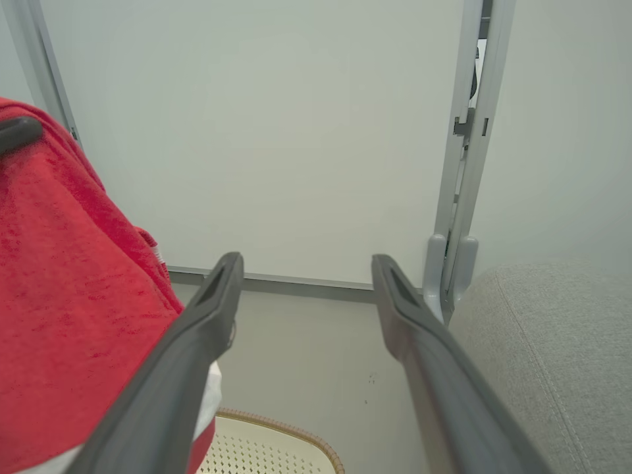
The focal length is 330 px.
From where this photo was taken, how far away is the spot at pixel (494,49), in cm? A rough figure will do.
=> Measured from the camera, the spot at pixel (494,49) is 61 cm away.
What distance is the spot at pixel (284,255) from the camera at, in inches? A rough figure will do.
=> The spot at pixel (284,255) sits 35 in from the camera.
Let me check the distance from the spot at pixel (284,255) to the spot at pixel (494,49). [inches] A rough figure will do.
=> Taking depth into account, the spot at pixel (284,255) and the spot at pixel (494,49) are 25 in apart.
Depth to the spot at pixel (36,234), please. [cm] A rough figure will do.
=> The spot at pixel (36,234) has a depth from the camera of 13 cm.
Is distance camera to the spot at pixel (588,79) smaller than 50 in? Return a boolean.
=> True
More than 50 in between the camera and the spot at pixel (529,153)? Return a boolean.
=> False
